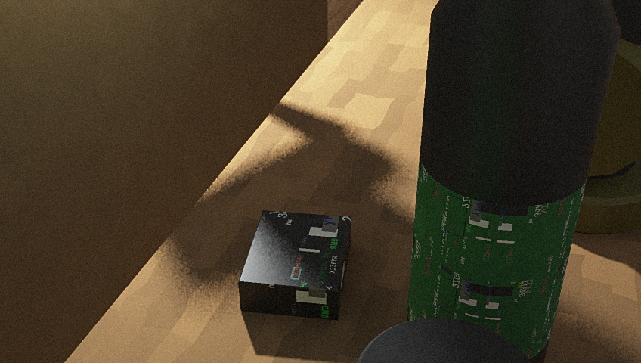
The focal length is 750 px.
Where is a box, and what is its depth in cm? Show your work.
Location: (296, 265)
Edges: (245, 259), (346, 268)
Size in pixels = √((346 - 245)² + (268 - 259)²) = 101 px
Physical size ≈ 7.1 cm
Depth = focal length × physical size / size in pixels = 750 × 7.1 / 101 = 52.7 cm
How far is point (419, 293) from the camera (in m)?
0.435
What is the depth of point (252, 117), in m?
1.427
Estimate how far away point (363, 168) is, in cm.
67.7
